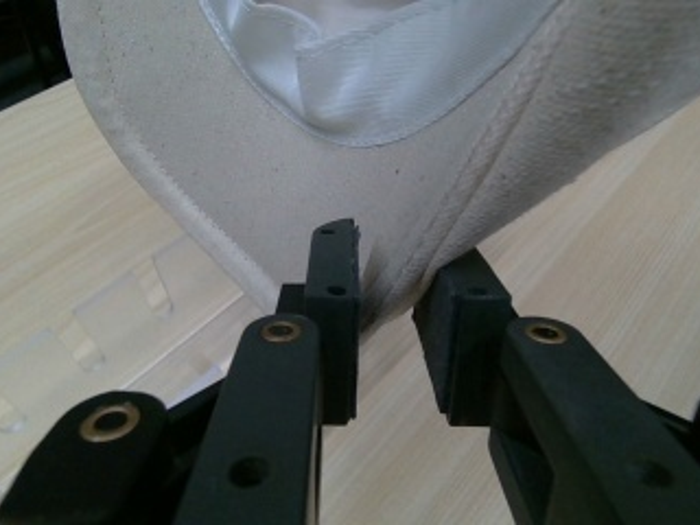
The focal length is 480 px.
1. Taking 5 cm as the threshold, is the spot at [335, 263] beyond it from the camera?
yep
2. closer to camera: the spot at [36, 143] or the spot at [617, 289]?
spot at [617, 289]
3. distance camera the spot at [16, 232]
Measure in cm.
31.3
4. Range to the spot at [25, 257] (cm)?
30.0
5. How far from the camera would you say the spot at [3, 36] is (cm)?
169.1
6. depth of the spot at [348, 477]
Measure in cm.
21.9
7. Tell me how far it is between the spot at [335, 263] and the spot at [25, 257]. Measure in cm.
29.0
